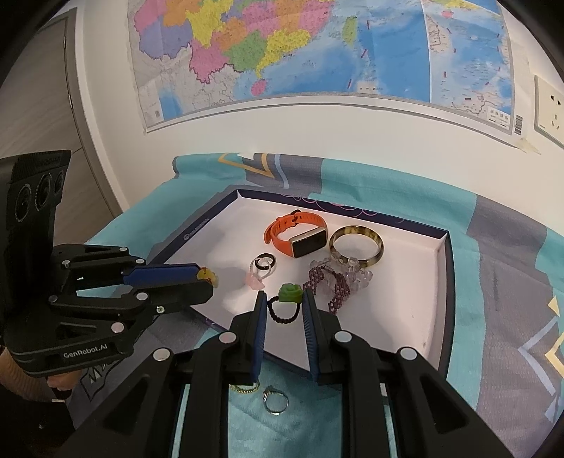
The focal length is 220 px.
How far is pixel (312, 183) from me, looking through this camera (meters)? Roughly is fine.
Roughly 0.36m.
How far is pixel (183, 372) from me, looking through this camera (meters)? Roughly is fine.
Roughly 0.06m.
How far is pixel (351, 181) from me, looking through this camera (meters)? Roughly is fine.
Roughly 0.32m.
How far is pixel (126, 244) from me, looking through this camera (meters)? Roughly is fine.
Roughly 0.31m.
